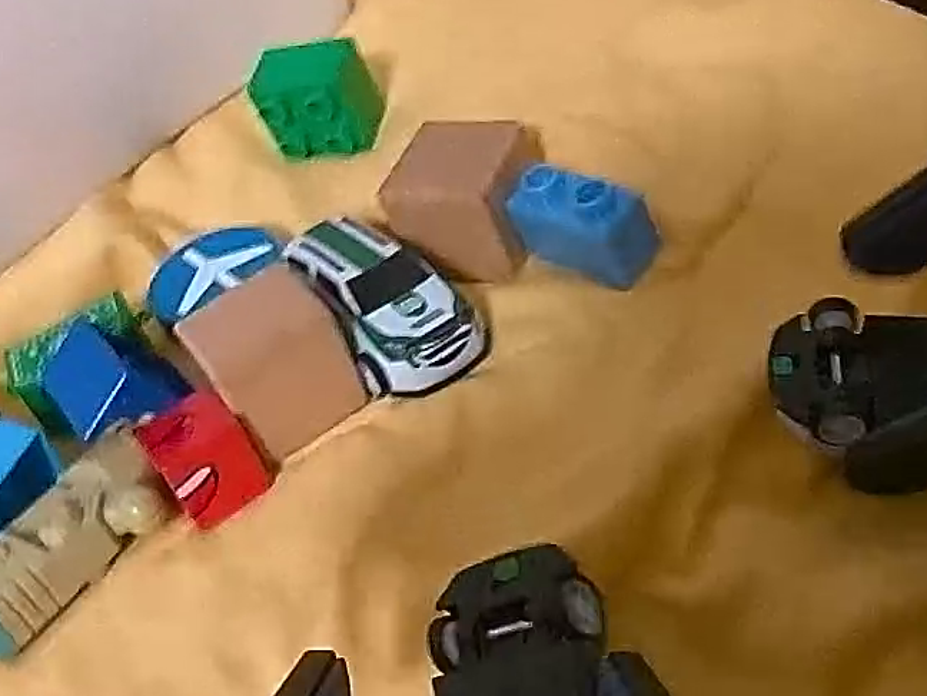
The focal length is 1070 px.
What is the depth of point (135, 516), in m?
0.21
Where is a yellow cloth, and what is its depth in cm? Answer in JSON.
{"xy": [615, 22], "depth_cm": 30.3}
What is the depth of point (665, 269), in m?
0.23
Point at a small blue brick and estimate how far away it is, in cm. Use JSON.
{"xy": [582, 225], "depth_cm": 22.5}
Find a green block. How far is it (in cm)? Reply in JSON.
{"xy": [318, 100], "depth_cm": 28.5}
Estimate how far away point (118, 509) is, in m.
0.21
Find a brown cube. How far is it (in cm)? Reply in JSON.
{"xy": [272, 358], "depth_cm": 21.5}
